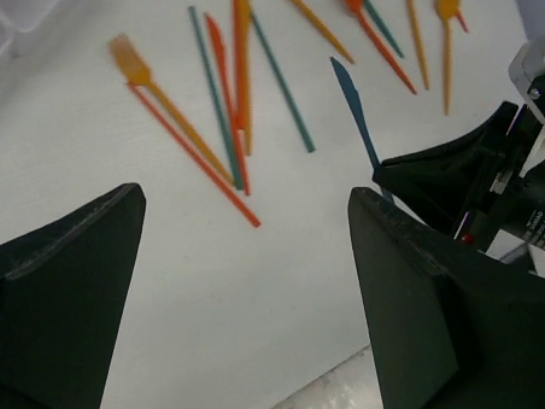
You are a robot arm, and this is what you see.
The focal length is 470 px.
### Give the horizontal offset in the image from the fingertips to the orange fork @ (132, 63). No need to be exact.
0.12 m left

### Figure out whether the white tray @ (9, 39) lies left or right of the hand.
Left

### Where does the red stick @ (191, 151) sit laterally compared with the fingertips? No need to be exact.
0.06 m left

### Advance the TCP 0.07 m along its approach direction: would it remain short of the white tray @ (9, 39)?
Yes

